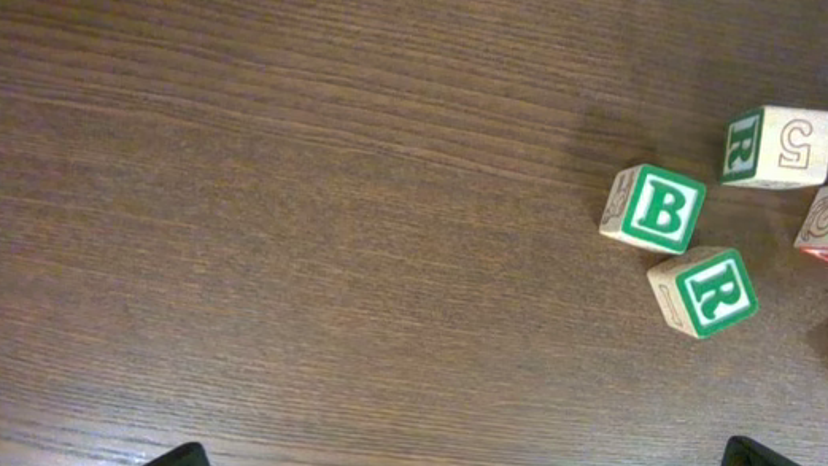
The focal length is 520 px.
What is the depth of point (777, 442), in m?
0.258
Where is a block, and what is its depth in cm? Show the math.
Location: (777, 151)
Edges: (774, 188), (783, 107)
Size in pixels = sqrt((783 - 774)^2 + (188 - 107)^2) = 81 px
Real size: about 3.3 cm
Distance from the camera = focal length * real size / size in pixels = 520 * 3.3 / 81 = 21.2 cm
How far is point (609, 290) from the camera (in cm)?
24.7
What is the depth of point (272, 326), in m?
0.242
